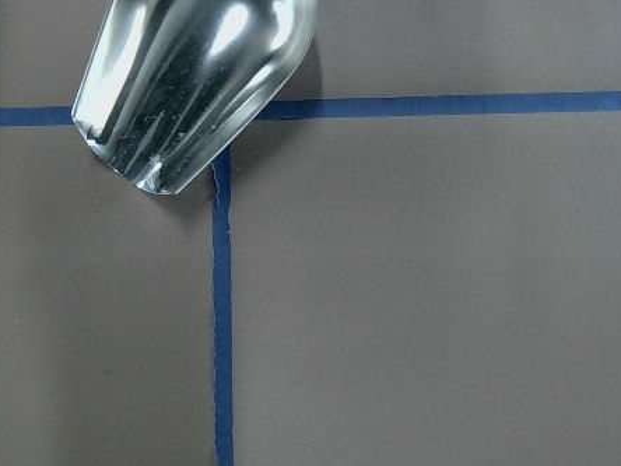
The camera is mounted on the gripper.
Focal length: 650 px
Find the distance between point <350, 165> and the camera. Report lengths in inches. 13
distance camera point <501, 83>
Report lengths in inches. 13
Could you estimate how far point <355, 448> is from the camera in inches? 14
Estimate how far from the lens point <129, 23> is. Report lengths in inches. 12
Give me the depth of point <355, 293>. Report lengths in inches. 13
